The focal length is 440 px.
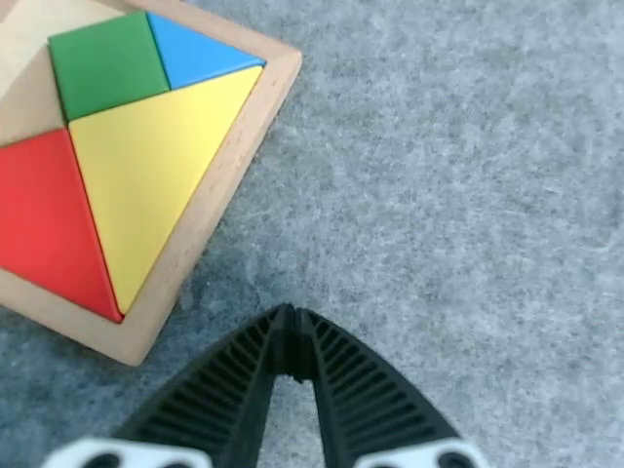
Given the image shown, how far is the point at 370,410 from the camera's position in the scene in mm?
87

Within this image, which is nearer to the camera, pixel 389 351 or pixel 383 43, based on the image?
pixel 389 351

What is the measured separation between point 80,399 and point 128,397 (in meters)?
0.014

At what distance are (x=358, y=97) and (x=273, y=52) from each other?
0.113 feet

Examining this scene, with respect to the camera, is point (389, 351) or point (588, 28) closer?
point (389, 351)

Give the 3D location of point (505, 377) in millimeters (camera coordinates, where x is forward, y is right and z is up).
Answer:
(140, 58, -46)

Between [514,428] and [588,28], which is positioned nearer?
[514,428]

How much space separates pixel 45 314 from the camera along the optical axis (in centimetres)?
13.2

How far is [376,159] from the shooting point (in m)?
0.157

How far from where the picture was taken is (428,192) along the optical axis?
0.509 feet

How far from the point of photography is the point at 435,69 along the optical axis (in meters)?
0.168

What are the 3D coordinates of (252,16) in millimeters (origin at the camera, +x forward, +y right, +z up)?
(170, -28, 84)

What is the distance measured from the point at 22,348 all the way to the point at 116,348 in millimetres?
32

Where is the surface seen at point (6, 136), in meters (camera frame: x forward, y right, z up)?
(0.151, -0.109, 0.034)

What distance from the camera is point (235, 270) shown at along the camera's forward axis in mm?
145

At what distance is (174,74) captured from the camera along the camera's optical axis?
0.152 meters

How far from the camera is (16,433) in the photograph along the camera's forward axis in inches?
5.12

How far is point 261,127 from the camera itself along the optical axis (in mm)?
151

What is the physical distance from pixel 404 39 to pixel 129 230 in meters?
0.122

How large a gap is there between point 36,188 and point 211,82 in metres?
0.066

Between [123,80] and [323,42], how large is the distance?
7.3 cm
